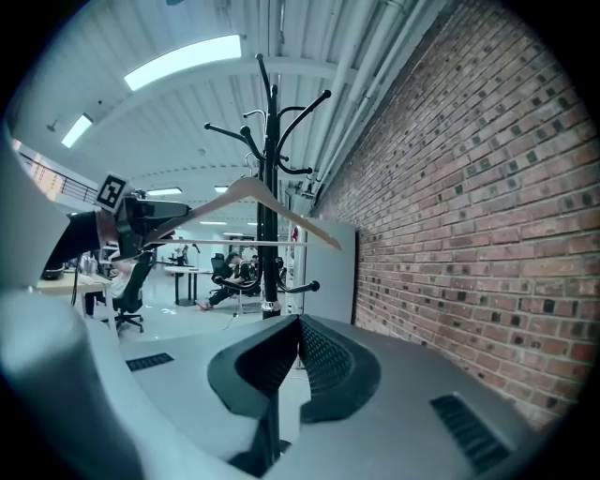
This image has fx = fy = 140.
the spot at pixel (172,282) distance from viewpoint:
2.62 m
closest between the spot at pixel (362,186) and the rack at (269,142):
the rack at (269,142)
depth of the spot at pixel (408,125):
0.69 m
camera depth of the spot at pixel (214,303):
2.49 m
the spot at pixel (203,264) distance to camera:
3.33 m
